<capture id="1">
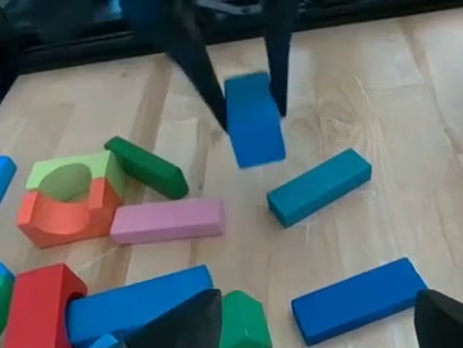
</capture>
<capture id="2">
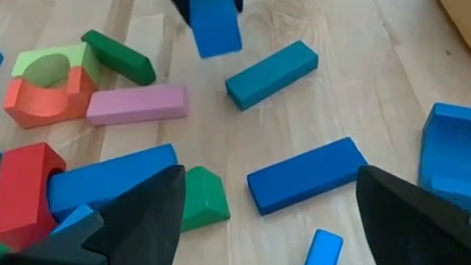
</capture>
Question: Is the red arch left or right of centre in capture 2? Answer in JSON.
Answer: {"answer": "left"}

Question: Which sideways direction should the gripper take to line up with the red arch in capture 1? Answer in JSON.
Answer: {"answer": "left"}

